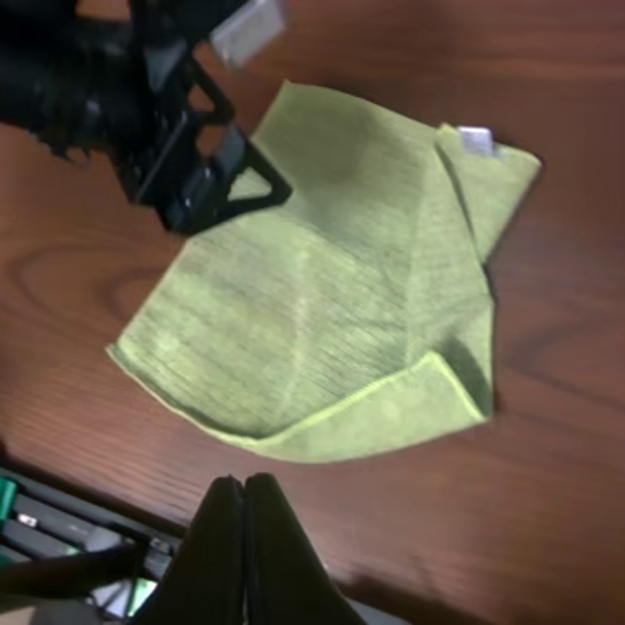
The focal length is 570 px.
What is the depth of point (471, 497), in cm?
35.1
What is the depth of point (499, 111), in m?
0.42
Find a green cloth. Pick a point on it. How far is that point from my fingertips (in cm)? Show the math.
Where the fingertips would meet: pixel (235, 517), depth ≈ 9.5 cm
Green cloth: pixel (304, 339), depth ≈ 42.0 cm
Ahead = object depth - fingertip depth = 42.0 - 9.5 = 32.5 cm
Right of the fingertips ≈ 5.1 cm
Down from the fingertips ≈ -1.3 cm
Straight-line distance = √(ahead² + right² + down²) = √(32.5² + 5.1² + (-1.3)²) = 32.9 cm
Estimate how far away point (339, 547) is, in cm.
37.0
